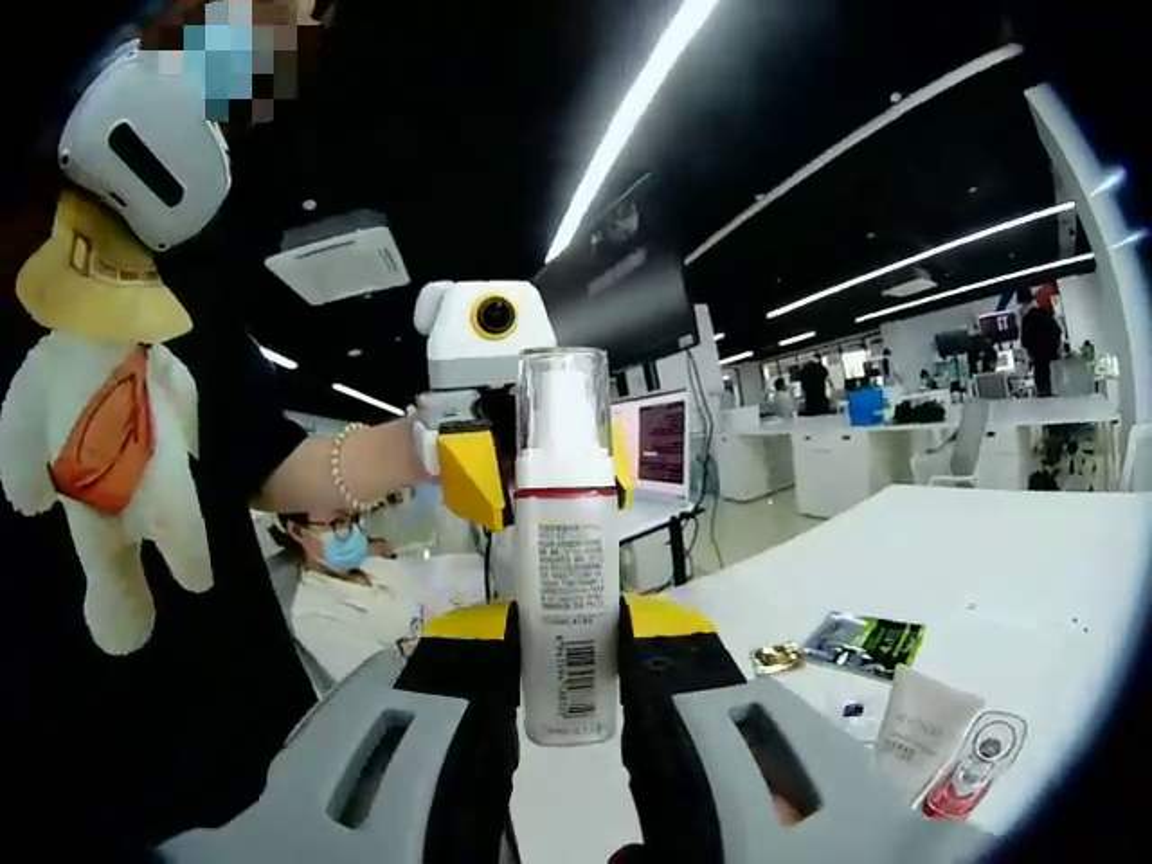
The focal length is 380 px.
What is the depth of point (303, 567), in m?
0.615
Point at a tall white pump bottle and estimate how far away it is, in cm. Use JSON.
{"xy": [566, 594], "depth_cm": 9.5}
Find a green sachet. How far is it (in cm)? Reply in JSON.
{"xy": [864, 641], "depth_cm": 31.8}
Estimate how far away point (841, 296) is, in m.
4.022
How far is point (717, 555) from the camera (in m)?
2.467
